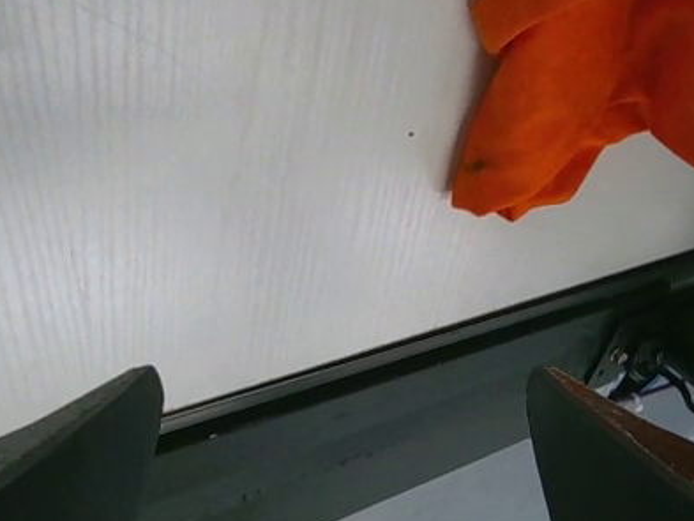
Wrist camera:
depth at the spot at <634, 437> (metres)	0.10
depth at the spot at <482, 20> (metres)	0.26
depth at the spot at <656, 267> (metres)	0.50
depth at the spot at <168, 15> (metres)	0.20
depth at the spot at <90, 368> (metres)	0.27
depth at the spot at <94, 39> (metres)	0.20
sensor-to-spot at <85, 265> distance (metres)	0.24
